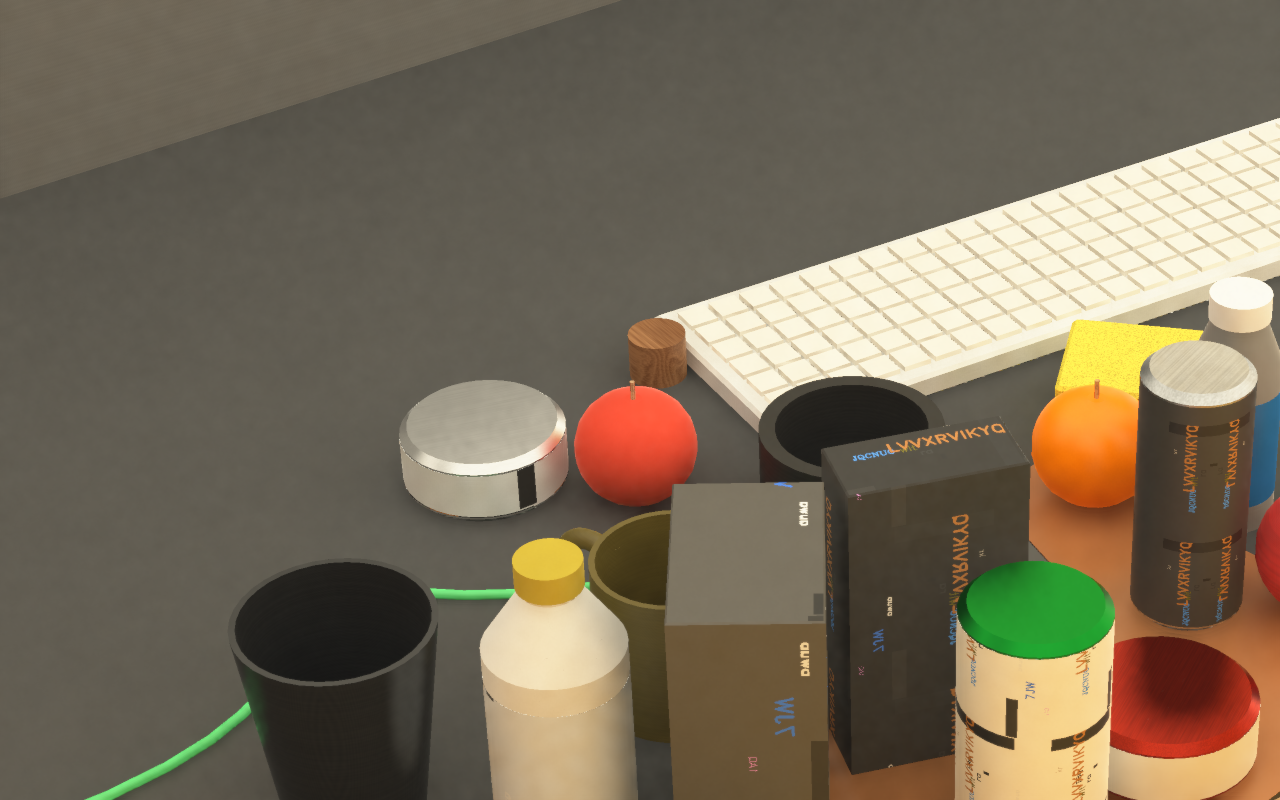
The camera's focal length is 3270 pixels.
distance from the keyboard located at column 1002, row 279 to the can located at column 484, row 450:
0.3 m.
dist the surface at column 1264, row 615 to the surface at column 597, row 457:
0.3 m.
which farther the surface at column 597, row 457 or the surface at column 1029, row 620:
The surface at column 597, row 457.
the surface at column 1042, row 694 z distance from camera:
1.4 m.
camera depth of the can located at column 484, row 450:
1.6 m.
